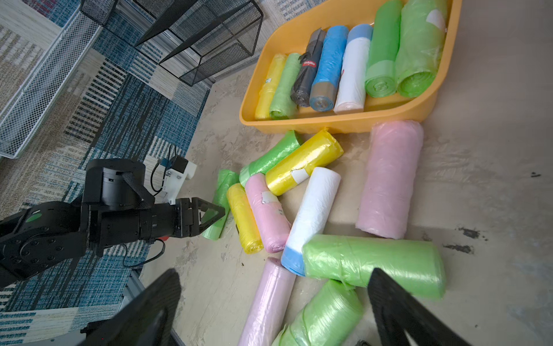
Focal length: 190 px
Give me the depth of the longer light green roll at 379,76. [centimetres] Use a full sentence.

The longer light green roll at 379,76 lies at roughly 27.6 cm from the camera.

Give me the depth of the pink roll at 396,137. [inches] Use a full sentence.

In camera coordinates, the pink roll at 396,137 has a depth of 9.2 in.

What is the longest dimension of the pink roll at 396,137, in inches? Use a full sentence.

The object referred to as the pink roll at 396,137 is roughly 5.1 in long.

